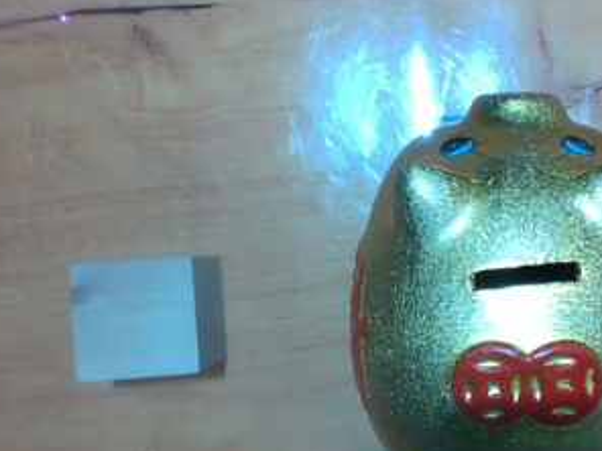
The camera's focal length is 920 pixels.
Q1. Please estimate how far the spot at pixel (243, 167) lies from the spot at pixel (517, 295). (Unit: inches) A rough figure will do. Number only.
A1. 7

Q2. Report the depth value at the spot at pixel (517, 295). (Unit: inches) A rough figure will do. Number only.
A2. 12

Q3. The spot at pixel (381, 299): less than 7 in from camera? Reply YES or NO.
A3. NO

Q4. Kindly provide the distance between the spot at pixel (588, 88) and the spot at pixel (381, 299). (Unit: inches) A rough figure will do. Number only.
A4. 6

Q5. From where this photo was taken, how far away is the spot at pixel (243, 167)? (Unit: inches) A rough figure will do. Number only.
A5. 17

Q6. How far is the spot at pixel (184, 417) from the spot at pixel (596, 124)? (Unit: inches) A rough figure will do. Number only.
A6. 9

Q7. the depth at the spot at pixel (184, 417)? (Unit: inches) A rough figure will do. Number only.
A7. 17

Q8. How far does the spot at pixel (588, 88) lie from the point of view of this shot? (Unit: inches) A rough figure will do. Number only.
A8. 16

